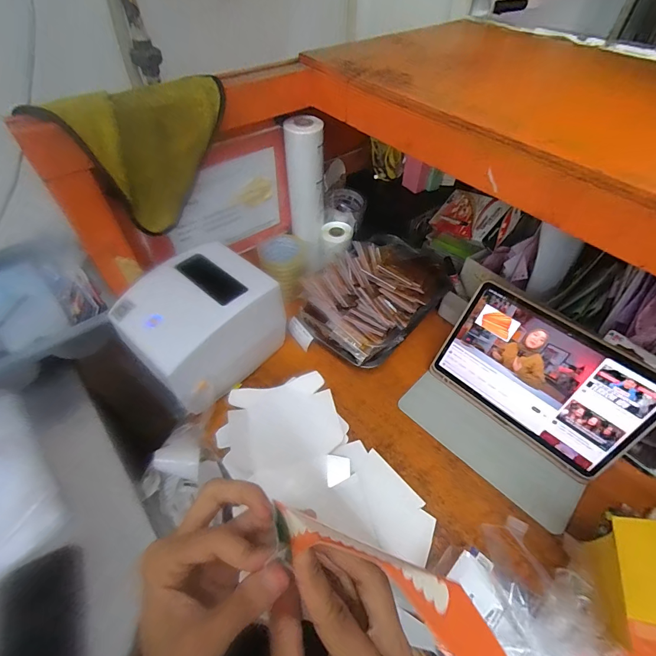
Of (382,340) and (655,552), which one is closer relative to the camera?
(655,552)

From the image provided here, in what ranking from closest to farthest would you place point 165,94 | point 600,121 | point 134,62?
point 600,121 → point 165,94 → point 134,62

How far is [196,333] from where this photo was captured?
1.652 feet

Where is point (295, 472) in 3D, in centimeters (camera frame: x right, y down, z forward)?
(-4.9, 21.6, 52.4)

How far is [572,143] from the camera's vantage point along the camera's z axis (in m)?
0.356

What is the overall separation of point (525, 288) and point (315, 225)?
413 mm

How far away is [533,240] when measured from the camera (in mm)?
636

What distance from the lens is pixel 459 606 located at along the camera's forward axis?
0.533 feet

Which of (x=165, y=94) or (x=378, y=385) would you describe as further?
(x=378, y=385)

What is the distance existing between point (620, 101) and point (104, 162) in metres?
0.622

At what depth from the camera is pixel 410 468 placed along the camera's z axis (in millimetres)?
540

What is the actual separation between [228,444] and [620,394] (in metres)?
0.565

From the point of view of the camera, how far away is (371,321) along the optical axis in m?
0.592

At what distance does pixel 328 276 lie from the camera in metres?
0.617

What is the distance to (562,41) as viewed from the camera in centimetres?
61.6

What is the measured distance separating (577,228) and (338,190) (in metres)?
0.518

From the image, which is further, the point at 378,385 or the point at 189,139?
the point at 378,385

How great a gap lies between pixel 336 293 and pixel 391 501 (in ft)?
1.081

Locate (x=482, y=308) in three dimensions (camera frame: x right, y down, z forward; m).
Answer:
(0.250, -0.031, 0.570)

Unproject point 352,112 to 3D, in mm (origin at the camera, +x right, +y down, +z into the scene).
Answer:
(36, -316, 518)

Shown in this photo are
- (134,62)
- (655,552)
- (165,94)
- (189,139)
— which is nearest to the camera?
(655,552)

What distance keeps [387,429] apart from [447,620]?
430mm

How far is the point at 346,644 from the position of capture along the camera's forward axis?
17.3 cm
